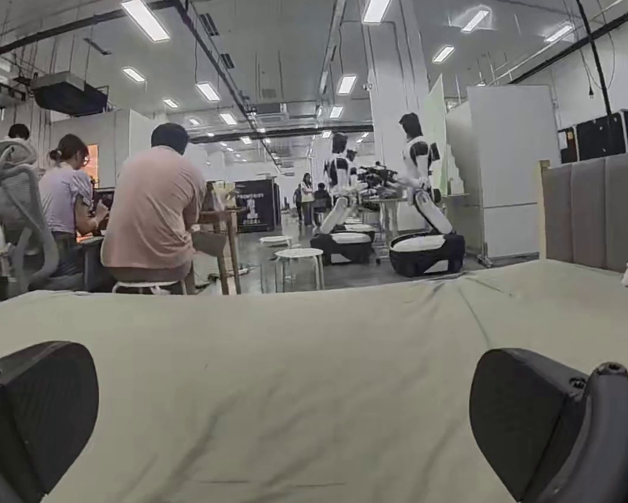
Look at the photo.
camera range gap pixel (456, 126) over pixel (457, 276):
2.35 m.
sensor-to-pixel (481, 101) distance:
2.87 m.
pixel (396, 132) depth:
5.59 m.
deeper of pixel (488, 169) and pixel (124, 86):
Pixel (124, 86).
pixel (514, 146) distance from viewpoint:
2.89 m.
